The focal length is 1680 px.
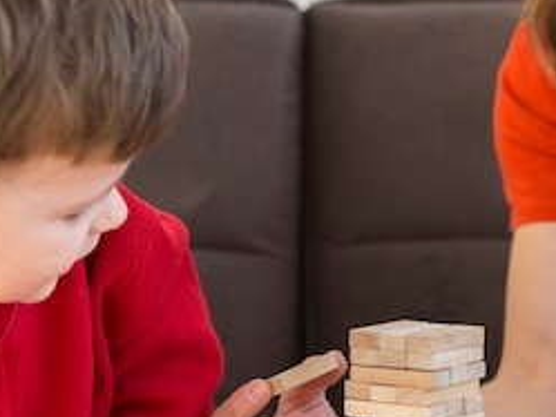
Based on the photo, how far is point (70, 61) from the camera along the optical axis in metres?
0.90

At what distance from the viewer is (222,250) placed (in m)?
2.08

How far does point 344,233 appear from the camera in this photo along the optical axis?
209 cm

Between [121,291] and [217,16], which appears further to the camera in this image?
[217,16]

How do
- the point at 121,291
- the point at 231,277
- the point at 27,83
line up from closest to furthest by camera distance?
the point at 27,83
the point at 121,291
the point at 231,277

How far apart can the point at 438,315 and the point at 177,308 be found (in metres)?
0.91

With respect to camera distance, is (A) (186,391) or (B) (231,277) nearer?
(A) (186,391)

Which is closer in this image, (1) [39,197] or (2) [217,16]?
(1) [39,197]

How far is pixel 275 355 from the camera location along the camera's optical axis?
80.9 inches

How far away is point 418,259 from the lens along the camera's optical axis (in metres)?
2.05

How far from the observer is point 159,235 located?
46.2 inches

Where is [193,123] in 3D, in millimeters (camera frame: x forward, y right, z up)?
(2090, -105, 105)

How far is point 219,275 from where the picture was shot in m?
2.06

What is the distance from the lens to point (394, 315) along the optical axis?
2048 mm

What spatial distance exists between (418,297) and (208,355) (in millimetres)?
882

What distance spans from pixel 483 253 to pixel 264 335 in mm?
286

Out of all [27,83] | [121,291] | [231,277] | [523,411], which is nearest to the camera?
[27,83]

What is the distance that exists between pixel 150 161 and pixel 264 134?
0.15 meters

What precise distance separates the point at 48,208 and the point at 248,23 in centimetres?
126

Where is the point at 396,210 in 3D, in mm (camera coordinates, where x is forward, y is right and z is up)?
(2073, 146, -3)

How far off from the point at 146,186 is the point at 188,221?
0.07m

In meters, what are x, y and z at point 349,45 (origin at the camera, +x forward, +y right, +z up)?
(2.16, 0.09, 0.21)

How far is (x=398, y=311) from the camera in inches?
80.8
